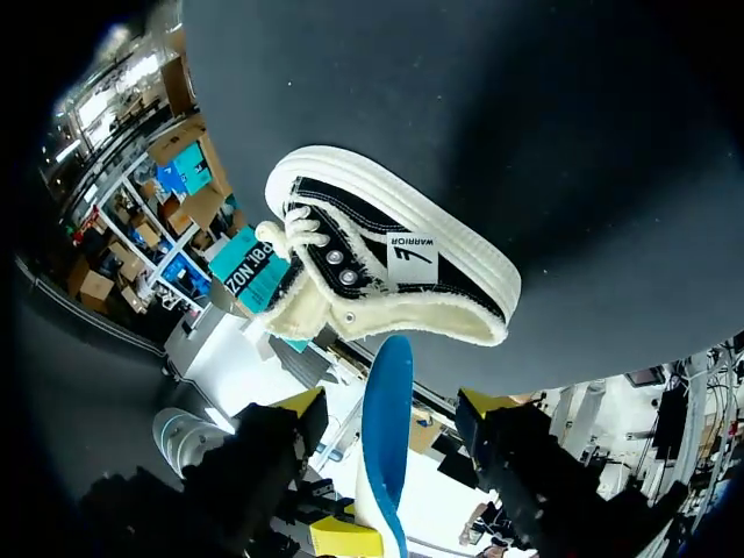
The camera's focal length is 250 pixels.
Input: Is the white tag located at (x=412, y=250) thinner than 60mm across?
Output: Yes.
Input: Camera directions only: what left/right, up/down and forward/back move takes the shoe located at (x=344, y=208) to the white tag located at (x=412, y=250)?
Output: Right: 46mm, then down: 33mm, then back: 11mm.
